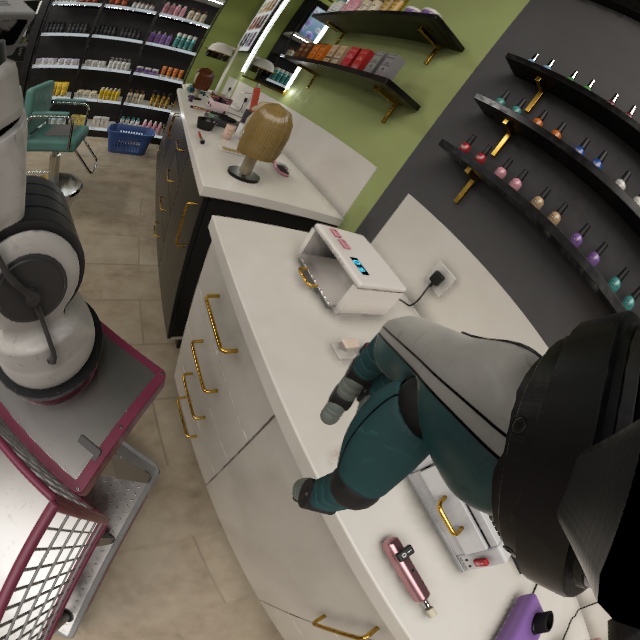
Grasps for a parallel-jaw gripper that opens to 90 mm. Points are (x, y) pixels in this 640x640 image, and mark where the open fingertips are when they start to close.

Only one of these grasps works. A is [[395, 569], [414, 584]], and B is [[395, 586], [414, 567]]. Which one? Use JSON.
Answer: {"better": "B", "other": "too_narrow"}

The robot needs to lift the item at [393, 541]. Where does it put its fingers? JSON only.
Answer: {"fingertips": [[388, 586], [422, 573]]}

